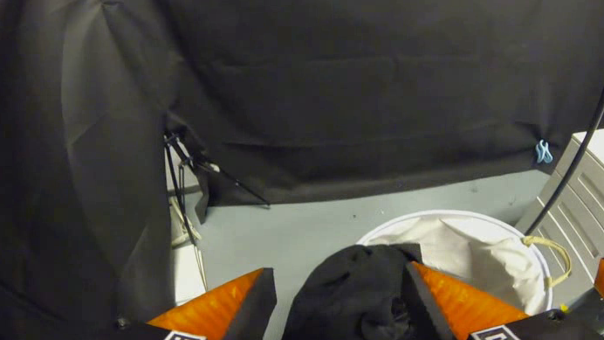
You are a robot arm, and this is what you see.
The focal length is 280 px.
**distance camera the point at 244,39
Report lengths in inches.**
27.1 in.

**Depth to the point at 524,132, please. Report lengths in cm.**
91.9 cm.

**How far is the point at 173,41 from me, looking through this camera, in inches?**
26.8 in.

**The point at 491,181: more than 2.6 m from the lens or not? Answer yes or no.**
No.

